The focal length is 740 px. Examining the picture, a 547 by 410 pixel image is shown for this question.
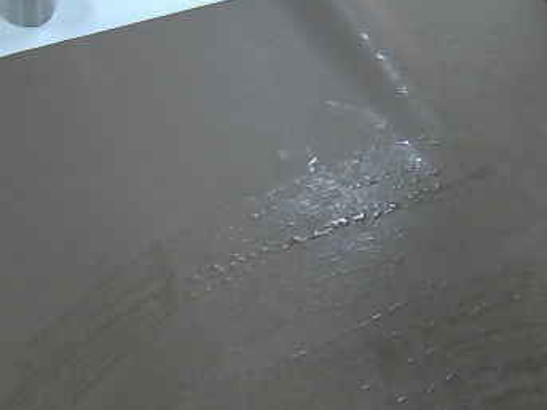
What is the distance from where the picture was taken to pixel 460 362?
1.702ft

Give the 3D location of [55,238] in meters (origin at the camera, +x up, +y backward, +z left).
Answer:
(-0.023, -0.501, 0.151)

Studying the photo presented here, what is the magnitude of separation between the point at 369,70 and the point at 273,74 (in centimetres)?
8.4

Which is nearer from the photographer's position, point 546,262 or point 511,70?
point 546,262

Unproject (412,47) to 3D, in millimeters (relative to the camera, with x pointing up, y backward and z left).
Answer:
(138, -672, -120)

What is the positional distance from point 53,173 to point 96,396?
0.557 ft

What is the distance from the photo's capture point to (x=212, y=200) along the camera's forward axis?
54.5 cm

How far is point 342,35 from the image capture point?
25.90 inches

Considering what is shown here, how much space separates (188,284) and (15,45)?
0.356 m

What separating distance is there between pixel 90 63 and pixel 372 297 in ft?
0.938

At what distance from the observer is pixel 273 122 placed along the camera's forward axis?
1.956 ft

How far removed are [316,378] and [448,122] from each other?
0.856ft

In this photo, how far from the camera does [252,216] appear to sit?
21.50 inches

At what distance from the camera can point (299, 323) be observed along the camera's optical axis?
50.8 centimetres

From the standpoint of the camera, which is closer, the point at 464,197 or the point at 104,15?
the point at 464,197

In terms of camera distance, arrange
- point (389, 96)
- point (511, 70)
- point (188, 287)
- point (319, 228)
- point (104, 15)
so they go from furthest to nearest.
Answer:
point (104, 15)
point (511, 70)
point (389, 96)
point (319, 228)
point (188, 287)

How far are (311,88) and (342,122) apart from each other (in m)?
0.039

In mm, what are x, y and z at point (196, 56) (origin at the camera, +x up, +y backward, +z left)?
(122, -615, 63)

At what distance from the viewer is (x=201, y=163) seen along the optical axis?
1.839 feet

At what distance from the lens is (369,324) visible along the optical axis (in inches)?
20.43

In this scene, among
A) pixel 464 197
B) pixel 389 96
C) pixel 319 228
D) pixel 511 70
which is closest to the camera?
pixel 319 228

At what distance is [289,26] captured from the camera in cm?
65.4

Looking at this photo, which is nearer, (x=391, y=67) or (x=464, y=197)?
(x=464, y=197)
